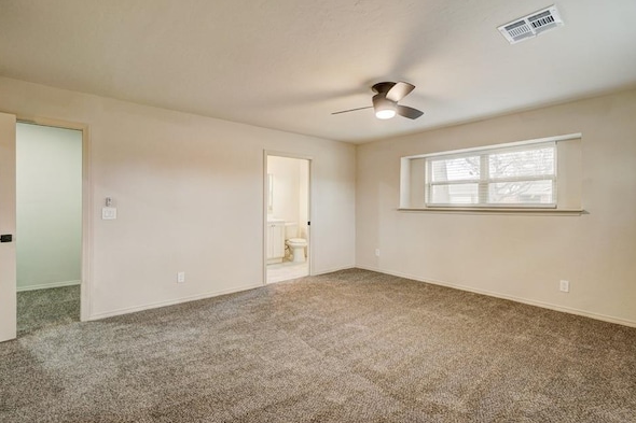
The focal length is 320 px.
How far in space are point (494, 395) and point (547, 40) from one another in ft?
7.95

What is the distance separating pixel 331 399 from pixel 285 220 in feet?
17.2

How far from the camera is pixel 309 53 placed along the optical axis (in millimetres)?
2390

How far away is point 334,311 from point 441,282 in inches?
78.5

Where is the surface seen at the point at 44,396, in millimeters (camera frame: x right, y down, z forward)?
(-1733, 1175, 2035)

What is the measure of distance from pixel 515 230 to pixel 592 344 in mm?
1515

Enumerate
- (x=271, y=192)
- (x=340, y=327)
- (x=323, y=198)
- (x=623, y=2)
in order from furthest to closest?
(x=271, y=192) → (x=323, y=198) → (x=340, y=327) → (x=623, y=2)

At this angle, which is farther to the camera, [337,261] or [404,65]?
[337,261]

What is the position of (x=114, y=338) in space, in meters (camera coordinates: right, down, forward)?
(-1.84, 1.15, 2.89)

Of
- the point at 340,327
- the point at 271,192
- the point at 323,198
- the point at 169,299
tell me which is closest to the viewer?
the point at 340,327

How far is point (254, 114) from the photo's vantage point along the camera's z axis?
13.1 ft

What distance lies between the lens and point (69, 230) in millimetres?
4823

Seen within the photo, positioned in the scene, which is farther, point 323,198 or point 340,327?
point 323,198

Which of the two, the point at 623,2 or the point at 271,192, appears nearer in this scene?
the point at 623,2

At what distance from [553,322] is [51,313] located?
5426mm

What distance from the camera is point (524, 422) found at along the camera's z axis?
1.81 meters

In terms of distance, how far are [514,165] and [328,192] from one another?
9.23ft

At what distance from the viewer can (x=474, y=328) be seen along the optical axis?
3152 mm

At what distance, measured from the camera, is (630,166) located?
10.4 ft

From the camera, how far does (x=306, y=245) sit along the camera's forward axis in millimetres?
6725

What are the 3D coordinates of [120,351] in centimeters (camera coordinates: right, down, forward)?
(-164, 116, 265)

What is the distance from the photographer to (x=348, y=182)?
19.3ft

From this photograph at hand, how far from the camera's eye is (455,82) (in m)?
2.93
